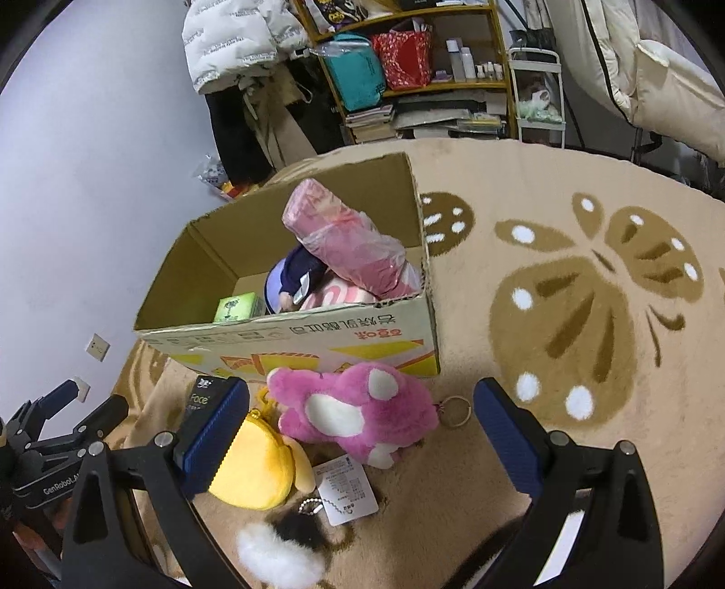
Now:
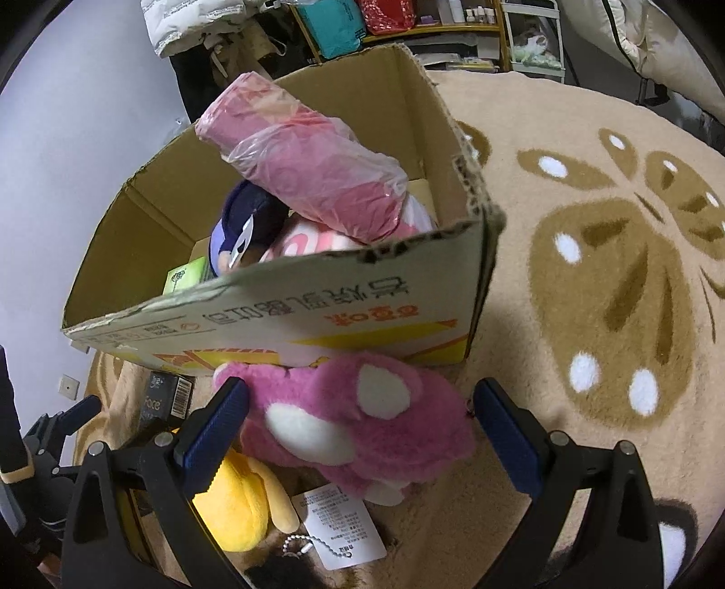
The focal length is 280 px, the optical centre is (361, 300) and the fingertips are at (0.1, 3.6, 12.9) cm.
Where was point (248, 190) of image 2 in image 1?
[303, 254]
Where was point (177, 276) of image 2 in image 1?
[230, 304]
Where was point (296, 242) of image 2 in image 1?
[332, 291]
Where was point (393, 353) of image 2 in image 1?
[390, 362]
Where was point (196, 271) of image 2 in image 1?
[249, 302]
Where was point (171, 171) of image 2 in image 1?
[227, 221]
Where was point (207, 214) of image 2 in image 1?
[249, 259]
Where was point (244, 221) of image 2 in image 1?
[300, 275]
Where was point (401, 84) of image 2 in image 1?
[406, 182]
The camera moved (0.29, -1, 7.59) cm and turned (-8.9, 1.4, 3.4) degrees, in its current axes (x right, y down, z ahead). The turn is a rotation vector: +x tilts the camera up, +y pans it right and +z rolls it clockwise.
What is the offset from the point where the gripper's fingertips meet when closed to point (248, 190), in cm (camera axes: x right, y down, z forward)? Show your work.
Match in image 1: (303, 254)
Lens distortion: too large to triangulate
Depth by eye: about 11.8 cm
Right of the camera: about -5.4 cm
Down from the camera: about -5.2 cm
Offset = (right, down, depth) - fingertips = (-5.4, -5.2, 11.8) - (0.1, 3.6, 12.9) = (-5.5, -8.8, -1.1) cm
Would the fingertips close on that exact spot? no
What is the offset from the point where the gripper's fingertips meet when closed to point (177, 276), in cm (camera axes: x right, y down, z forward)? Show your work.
Match in image 1: (230, 304)
Lens distortion: too large to triangulate
Depth by eye: about 18.6 cm
Right of the camera: about -14.6 cm
Down from the camera: about -1.9 cm
Offset = (right, down, depth) - fingertips = (-14.6, -1.9, 18.6) - (0.1, 3.6, 12.9) = (-14.7, -5.5, 5.7) cm
Would the fingertips close on that exact spot? no
